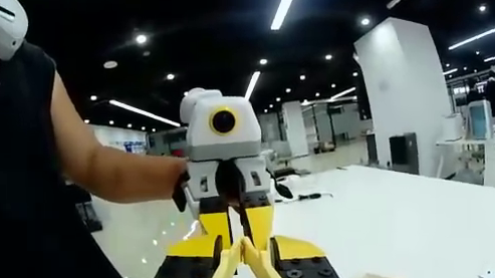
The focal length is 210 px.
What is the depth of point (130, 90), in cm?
404.9
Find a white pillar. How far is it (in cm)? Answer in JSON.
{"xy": [293, 117], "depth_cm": 548.8}
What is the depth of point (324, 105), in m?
5.44
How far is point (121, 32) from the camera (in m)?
2.24
